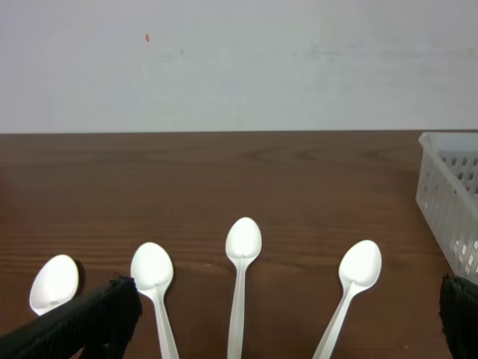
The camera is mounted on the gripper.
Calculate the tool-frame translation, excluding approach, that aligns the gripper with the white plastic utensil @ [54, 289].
left by 20.8 cm, then down by 14.3 cm
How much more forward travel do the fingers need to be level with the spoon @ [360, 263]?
about 17.8 cm
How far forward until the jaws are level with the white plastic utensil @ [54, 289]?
about 14.5 cm
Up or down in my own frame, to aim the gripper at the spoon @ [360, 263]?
down
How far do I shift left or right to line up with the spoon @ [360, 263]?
right by 7.4 cm
